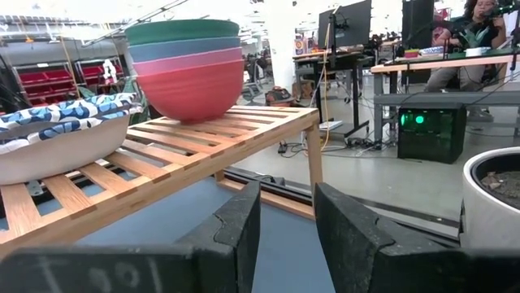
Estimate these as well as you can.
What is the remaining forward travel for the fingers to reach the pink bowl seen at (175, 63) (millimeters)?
Estimated 207 millimeters.
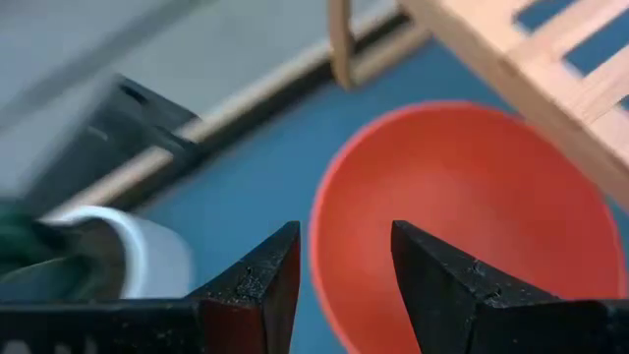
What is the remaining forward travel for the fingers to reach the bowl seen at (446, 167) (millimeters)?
Estimated 108 millimeters.
